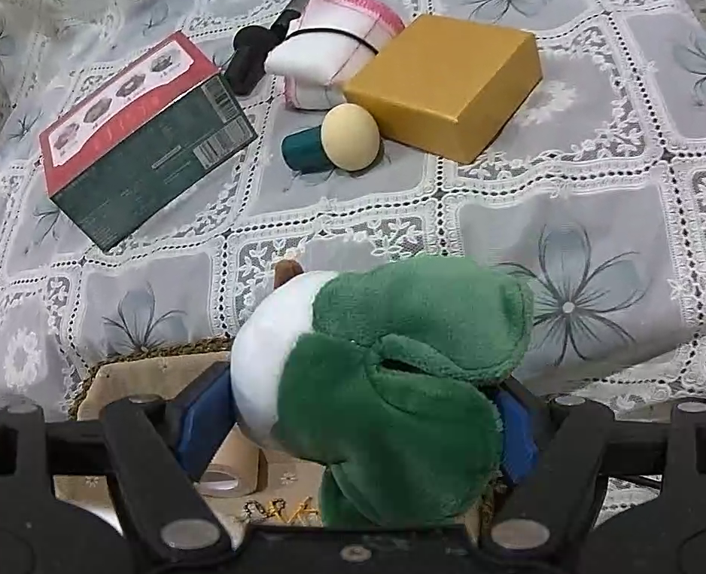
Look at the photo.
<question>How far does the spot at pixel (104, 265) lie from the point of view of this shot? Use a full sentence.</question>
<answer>Seen from the camera, the spot at pixel (104, 265) lies at a depth of 35.4 cm.</answer>
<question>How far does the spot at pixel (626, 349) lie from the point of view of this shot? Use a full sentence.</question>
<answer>Seen from the camera, the spot at pixel (626, 349) lies at a depth of 23.5 cm.</answer>
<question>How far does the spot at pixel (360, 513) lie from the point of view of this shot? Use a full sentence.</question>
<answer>Seen from the camera, the spot at pixel (360, 513) lies at a depth of 11.6 cm.</answer>
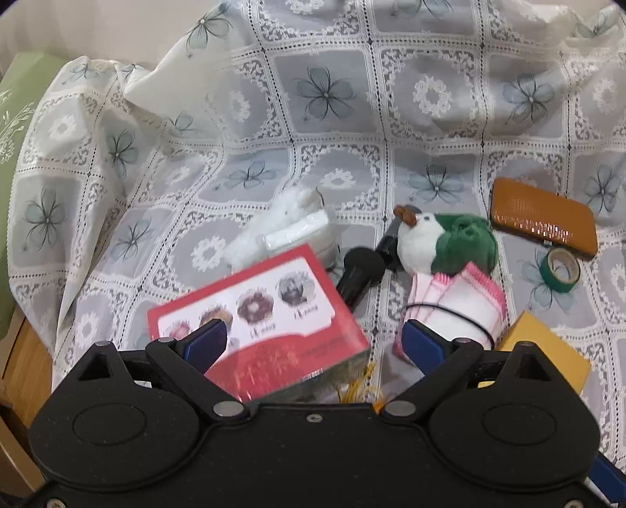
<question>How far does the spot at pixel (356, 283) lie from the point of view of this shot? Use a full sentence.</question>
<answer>Seen from the camera, the spot at pixel (356, 283) lies at a depth of 24.0 cm.</answer>
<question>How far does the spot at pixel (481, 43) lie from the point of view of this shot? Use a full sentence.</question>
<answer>Seen from the camera, the spot at pixel (481, 43) lies at a depth of 20.6 cm.</answer>
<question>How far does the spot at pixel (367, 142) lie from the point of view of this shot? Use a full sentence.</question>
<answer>Seen from the camera, the spot at pixel (367, 142) lies at a depth of 33.6 cm.</answer>
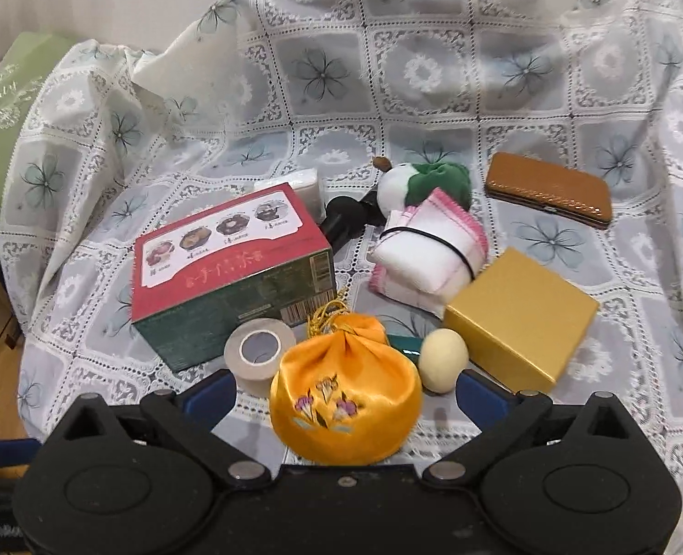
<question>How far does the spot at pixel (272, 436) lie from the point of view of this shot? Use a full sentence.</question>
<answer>Seen from the camera, the spot at pixel (272, 436) lies at a depth of 18.4 cm.</answer>
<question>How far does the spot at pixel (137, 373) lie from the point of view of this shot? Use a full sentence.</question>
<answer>Seen from the camera, the spot at pixel (137, 373) lies at a depth of 22.0 cm.</answer>
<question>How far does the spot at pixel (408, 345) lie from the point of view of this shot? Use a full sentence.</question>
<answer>Seen from the camera, the spot at pixel (408, 345) lies at a depth of 20.1 cm.</answer>
